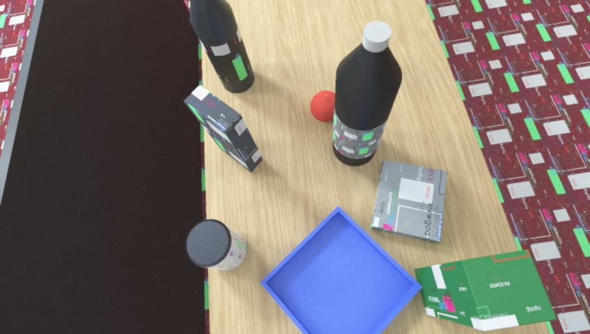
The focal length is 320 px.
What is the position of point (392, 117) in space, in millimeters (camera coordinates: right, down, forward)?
(203, -103, 658)

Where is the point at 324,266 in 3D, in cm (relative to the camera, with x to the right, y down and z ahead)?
(5.3, 17.8, 56.4)

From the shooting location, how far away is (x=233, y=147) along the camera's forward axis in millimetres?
533

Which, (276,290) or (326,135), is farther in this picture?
(326,135)

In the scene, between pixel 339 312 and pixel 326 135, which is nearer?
pixel 339 312

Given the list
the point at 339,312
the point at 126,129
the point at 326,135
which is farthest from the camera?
the point at 126,129

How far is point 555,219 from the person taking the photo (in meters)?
1.391

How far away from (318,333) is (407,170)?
32.6cm

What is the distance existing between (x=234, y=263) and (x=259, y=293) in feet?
0.237

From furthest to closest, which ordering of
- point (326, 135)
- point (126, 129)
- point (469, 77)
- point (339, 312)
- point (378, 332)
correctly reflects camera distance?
point (469, 77)
point (126, 129)
point (326, 135)
point (339, 312)
point (378, 332)

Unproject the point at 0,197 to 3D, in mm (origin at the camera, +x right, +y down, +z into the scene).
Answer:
(-521, 54, 560)

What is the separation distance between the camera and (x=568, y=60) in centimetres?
165.8

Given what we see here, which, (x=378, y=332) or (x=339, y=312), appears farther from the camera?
(x=339, y=312)

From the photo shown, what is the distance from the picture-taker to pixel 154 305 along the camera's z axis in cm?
99.6

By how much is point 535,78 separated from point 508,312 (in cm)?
176.2

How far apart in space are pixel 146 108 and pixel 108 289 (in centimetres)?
62.6

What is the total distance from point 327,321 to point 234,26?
1.760 ft

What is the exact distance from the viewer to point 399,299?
0.535 metres

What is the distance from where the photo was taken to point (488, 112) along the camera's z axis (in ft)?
5.239

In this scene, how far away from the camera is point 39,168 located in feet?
2.123

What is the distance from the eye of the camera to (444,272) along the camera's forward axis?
0.415 m

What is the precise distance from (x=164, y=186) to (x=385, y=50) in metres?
1.036

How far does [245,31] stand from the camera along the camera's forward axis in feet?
2.540
